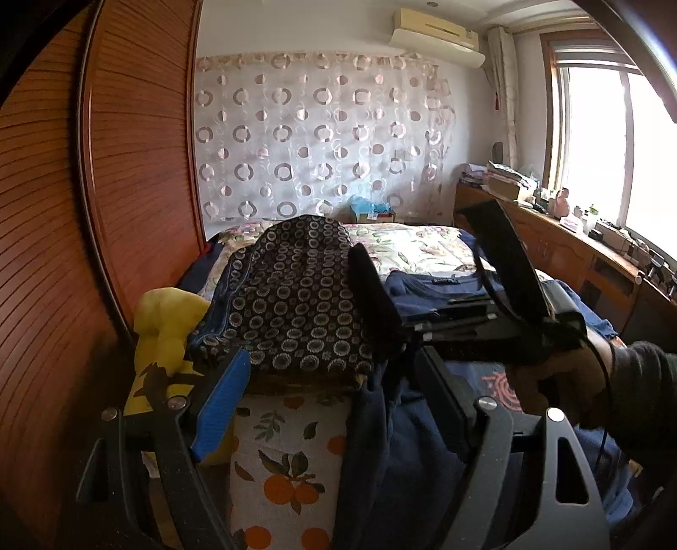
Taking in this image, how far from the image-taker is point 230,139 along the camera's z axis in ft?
5.327

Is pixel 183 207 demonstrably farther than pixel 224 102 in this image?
No

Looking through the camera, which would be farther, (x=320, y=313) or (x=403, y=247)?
(x=403, y=247)

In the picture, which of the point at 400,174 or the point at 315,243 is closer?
the point at 315,243

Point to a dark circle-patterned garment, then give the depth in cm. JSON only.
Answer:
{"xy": [292, 304], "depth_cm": 26.9}

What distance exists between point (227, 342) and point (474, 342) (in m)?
0.197

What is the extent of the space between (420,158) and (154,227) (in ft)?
6.386

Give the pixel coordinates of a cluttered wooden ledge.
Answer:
(593, 253)

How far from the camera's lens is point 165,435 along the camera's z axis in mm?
54

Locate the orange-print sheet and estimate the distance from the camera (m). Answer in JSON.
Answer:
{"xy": [288, 461], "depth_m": 0.170}

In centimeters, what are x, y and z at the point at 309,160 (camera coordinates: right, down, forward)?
(-15.9, -93.7, 179.6)

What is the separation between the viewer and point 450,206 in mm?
2103

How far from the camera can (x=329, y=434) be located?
19.5cm

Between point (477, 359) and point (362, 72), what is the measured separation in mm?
2111

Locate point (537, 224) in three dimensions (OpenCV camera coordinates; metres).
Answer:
(1.301, -0.383, 1.237)

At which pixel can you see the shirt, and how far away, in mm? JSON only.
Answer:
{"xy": [402, 457], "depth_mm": 173}

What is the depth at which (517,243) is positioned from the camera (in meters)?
0.127

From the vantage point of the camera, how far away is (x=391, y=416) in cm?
20.6

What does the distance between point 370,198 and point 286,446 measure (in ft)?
6.676

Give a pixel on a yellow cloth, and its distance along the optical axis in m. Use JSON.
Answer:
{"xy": [165, 322], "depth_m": 0.371}

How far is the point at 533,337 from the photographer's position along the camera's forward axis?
0.121 metres

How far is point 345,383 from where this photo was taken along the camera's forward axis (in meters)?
0.219
